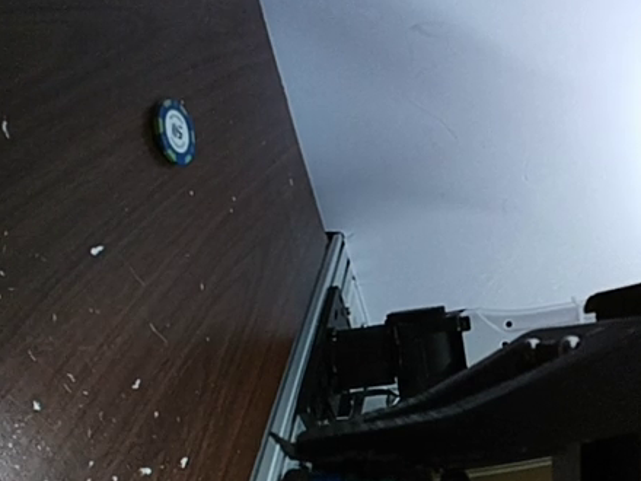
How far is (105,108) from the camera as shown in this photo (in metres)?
0.225

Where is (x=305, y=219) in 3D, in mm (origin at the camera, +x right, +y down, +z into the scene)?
(-16, -23, 527)

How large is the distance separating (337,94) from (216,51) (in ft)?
0.764

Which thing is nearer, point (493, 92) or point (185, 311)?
point (185, 311)

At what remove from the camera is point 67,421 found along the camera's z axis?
167 mm

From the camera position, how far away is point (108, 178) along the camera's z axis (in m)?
0.222

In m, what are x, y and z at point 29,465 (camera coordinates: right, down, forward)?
(-0.105, 0.079, 0.143)

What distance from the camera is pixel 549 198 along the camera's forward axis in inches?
23.17

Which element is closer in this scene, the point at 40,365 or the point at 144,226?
the point at 40,365

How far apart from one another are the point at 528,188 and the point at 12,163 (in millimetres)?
574

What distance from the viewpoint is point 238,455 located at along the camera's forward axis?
28.9cm

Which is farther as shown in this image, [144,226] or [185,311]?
[185,311]

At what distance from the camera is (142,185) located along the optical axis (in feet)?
0.818

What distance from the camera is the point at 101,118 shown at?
220mm

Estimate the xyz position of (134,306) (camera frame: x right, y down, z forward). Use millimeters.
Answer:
(-91, 32, 226)

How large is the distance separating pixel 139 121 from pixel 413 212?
43.5 cm

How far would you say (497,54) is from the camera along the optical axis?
521mm

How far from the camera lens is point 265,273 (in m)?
0.394

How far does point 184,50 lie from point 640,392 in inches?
12.76

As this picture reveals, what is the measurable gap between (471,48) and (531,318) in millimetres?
314

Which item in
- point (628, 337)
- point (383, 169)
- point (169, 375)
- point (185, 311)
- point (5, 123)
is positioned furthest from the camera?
point (383, 169)

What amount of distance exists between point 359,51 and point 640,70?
1.158 ft

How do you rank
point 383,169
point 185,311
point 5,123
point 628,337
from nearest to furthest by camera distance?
1. point 628,337
2. point 5,123
3. point 185,311
4. point 383,169
